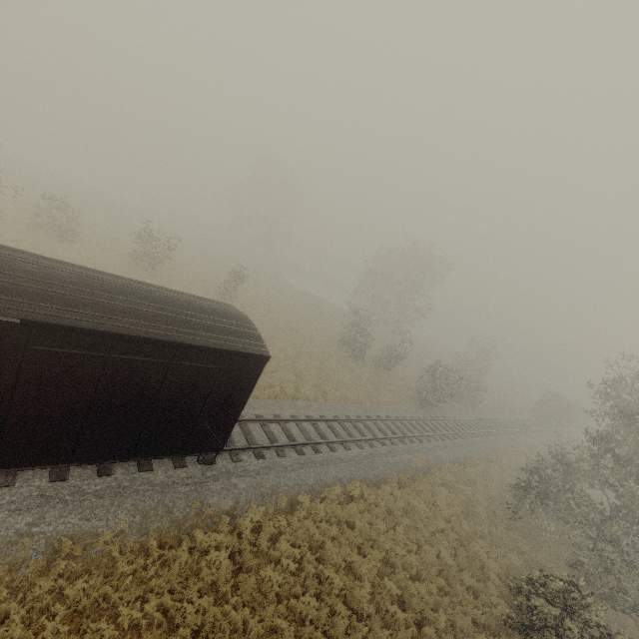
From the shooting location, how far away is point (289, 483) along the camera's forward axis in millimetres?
12195

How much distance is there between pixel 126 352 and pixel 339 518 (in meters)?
10.0

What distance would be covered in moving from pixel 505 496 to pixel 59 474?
76.5ft

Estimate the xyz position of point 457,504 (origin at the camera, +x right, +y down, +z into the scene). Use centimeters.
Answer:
(736, 986, 1702)

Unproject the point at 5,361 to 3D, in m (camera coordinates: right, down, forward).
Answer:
(-5.82, 0.79, 5.92)

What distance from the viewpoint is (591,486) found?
15.1 metres

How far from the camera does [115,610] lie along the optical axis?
7055 millimetres

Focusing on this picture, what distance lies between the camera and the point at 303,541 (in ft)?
35.7

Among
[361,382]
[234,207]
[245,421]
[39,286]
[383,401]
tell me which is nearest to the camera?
[39,286]

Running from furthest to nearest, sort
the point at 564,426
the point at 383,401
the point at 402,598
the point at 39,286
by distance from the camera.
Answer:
the point at 564,426 > the point at 383,401 > the point at 402,598 > the point at 39,286

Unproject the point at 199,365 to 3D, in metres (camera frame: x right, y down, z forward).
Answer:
(-3.09, 1.19, 8.22)

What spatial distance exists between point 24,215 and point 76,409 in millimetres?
25611

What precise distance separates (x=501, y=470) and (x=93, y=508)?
2585 centimetres

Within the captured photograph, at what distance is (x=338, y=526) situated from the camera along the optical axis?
39.4 feet

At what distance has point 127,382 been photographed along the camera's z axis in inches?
292

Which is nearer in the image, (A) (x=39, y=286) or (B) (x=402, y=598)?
(A) (x=39, y=286)

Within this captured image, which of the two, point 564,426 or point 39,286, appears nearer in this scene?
point 39,286

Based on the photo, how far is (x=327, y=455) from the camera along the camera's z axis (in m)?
14.7

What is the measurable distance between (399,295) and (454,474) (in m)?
27.4

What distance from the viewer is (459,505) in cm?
1694

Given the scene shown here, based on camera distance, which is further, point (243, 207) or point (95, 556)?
point (243, 207)

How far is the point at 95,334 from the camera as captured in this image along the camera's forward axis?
650cm
